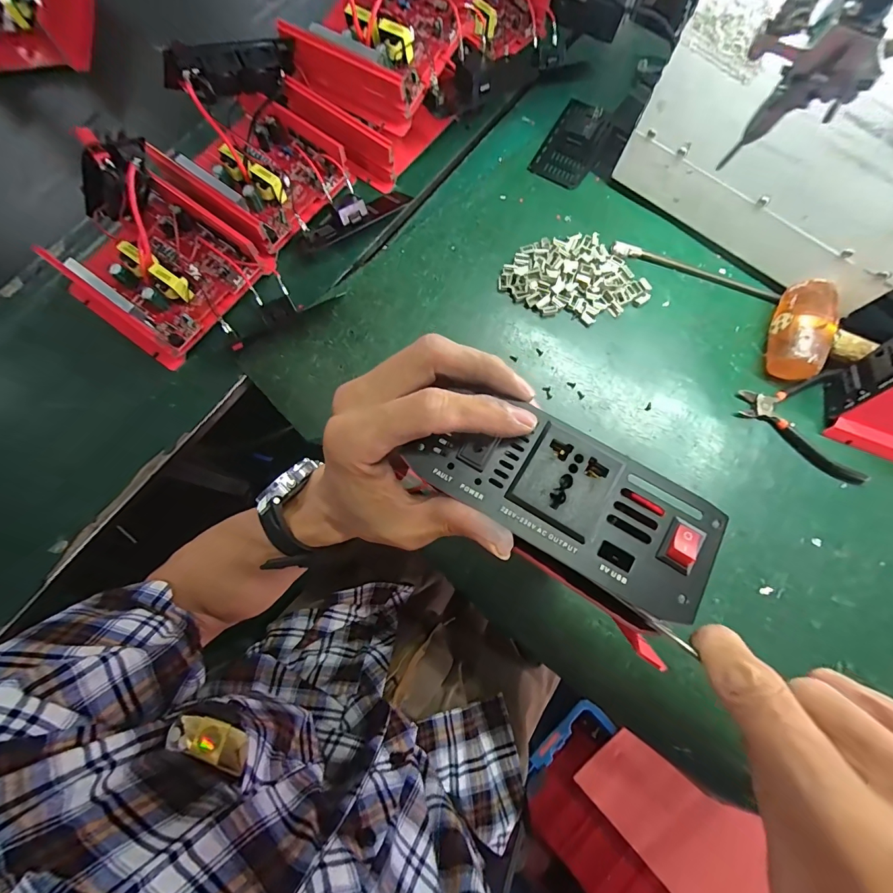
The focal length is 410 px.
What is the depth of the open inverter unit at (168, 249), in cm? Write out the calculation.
Opposite edges: (76, 127), (261, 278)
True size ≈ 24.6 cm
Size in pixels = √((261 − 76)² + (278 − 127)²) = 239 px
Depth = focal length × true size / size in pixels = 410 × 24.6 / 239 = 42.2 cm
